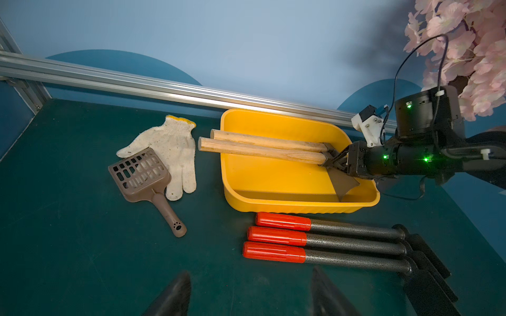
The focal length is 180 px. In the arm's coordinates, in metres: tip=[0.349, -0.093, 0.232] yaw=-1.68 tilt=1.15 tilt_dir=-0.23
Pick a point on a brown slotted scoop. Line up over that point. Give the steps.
Brown slotted scoop: pixel (141, 176)
Spot straight below the gripper: (212, 304)
Offset right in the picture ≈ -0.152 m
Offset up in the picture ≈ 0.173 m
Picture right, in the arm's axes = (cos(yaw), sin(yaw)) = (cos(-1.68), sin(-1.68)) = (-0.109, -0.994)
Picture up, in the arm's axes = (-sin(yaw), cos(yaw)) = (0.994, -0.109)
Move = offset right * picture right + offset up * picture up = -0.152 * (-0.109, -0.994) + 0.173 * (0.994, -0.109) = (0.189, 0.132) m
Target = tip + move = (0.349, -0.093) + (0.189, 0.132) = (0.538, 0.039) m
Distance to move = sqrt(0.189^2 + 0.132^2) = 0.231 m
Lined up already (within 0.02 m)? 0.231 >= 0.02, so no
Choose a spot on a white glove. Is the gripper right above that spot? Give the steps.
White glove: pixel (169, 138)
Spot straight below the gripper: (212, 304)
Offset right in the picture ≈ -0.134 m
Offset up in the picture ≈ 0.283 m
Picture right, in the arm's axes = (cos(yaw), sin(yaw)) = (cos(-1.68), sin(-1.68)) = (-0.109, -0.994)
Picture up, in the arm's axes = (-sin(yaw), cos(yaw)) = (0.994, -0.109)
Move = offset right * picture right + offset up * picture up = -0.134 * (-0.109, -0.994) + 0.283 * (0.994, -0.109) = (0.296, 0.102) m
Target = tip + move = (0.349, -0.093) + (0.296, 0.102) = (0.645, 0.009) m
Distance to move = sqrt(0.296^2 + 0.102^2) = 0.313 m
Lined up (within 0.02 m)? 0.313 >= 0.02, so no
